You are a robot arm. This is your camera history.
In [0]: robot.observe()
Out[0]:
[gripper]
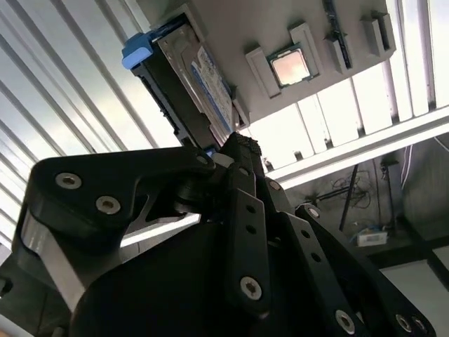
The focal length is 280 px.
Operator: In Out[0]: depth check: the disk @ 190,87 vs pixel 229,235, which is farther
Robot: the disk @ 190,87
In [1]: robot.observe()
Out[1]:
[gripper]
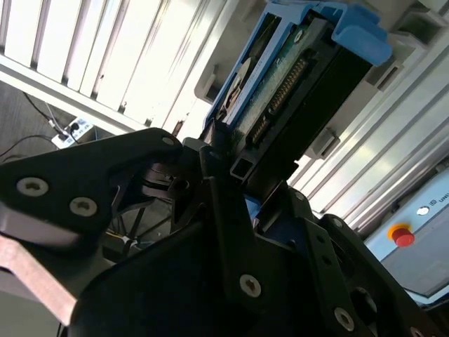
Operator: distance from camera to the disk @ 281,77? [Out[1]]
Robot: 11.2 centimeters
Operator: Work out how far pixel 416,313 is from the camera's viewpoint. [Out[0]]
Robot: 8.4 centimeters
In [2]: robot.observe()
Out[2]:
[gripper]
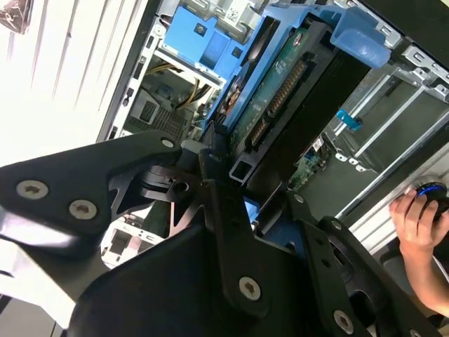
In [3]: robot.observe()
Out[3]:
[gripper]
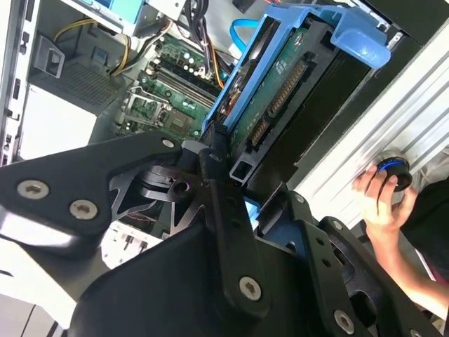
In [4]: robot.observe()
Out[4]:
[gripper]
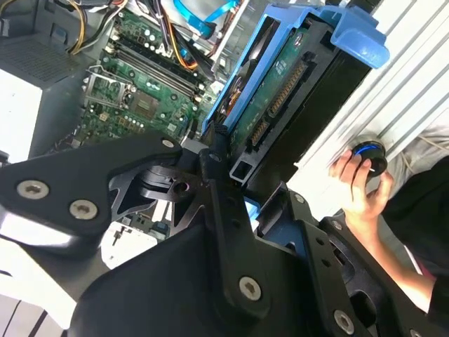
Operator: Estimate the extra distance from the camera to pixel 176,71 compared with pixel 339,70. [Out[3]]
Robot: 33.0 centimeters
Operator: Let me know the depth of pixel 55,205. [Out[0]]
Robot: 6.6 centimeters
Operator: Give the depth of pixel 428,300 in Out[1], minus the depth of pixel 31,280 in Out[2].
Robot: 48.2 centimeters
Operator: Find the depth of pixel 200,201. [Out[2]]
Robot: 9.6 centimeters
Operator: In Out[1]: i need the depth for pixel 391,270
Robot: 50.1 centimeters
